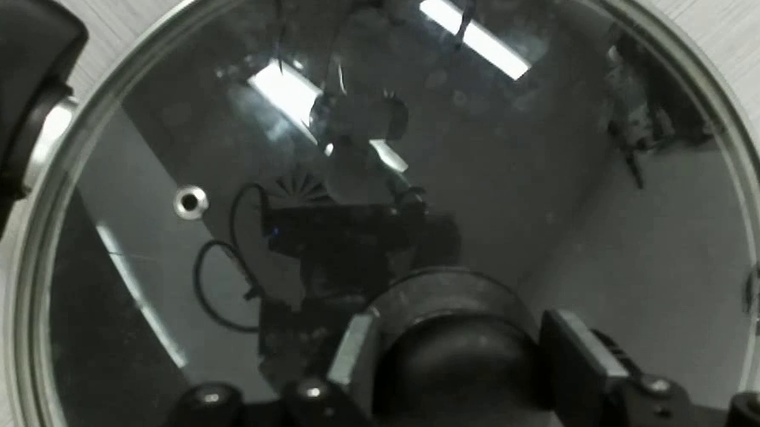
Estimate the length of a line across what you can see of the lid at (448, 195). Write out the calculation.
Actual size ~ 23.4 cm
Opposite edges: (18, 282), (747, 136)
Apparent size = sqrt((747 - 18)**2 + (282 - 136)**2) = 743 px
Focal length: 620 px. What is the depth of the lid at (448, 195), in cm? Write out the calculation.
Distance = focal length * actual size / apparent size = 620 * 23.4 / 743 = 19.5 cm
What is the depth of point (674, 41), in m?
0.192
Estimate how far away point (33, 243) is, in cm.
19.4
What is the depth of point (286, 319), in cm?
20.5
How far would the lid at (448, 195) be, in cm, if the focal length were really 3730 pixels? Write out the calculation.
Distance = focal length * actual size / apparent size = 3730 * 23.4 / 743 = 117.5 cm
